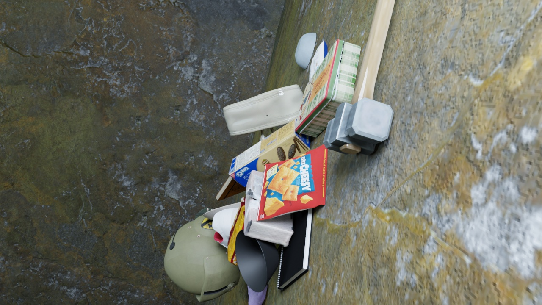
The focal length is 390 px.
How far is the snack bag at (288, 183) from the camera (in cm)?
70.7
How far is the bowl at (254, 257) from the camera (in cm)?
77.8
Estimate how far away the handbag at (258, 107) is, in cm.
100.9
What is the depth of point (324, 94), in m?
0.701
